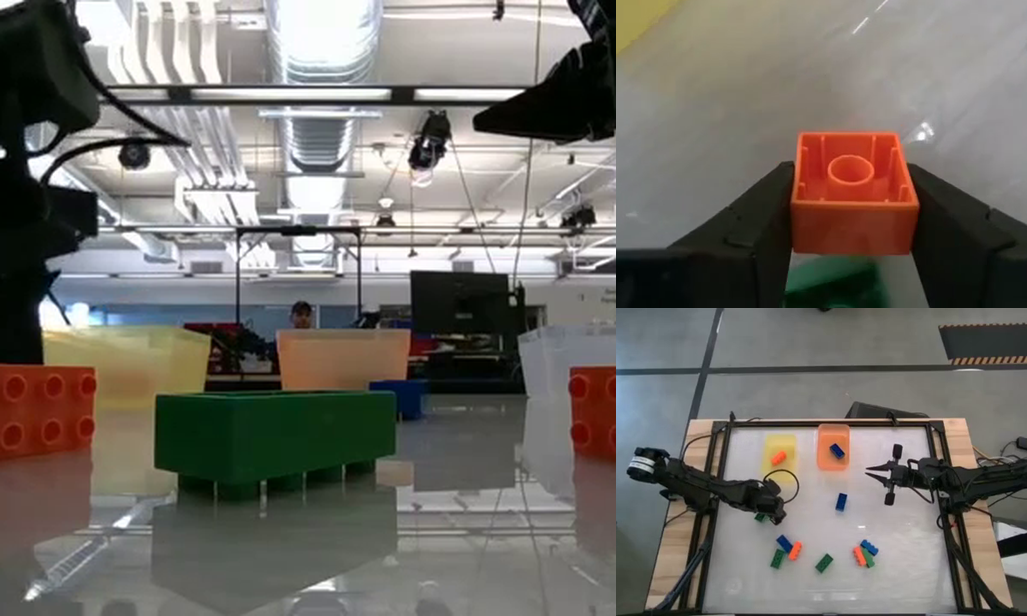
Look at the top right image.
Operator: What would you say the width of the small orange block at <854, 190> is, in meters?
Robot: 0.031 m
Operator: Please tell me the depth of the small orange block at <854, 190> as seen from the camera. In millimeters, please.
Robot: 91 mm
